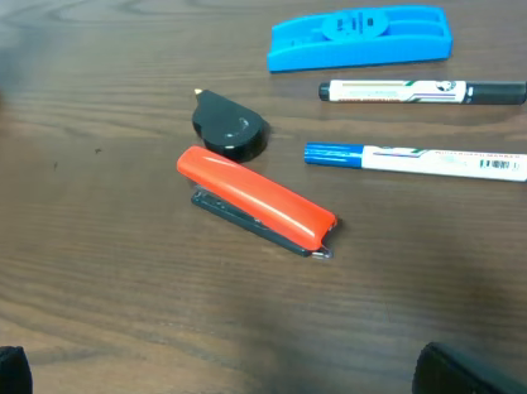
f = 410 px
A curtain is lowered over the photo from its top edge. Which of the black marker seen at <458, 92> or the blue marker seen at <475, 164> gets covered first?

the black marker

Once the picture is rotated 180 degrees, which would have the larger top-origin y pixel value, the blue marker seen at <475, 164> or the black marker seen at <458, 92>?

the black marker

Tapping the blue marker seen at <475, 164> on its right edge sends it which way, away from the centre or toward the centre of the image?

toward the centre

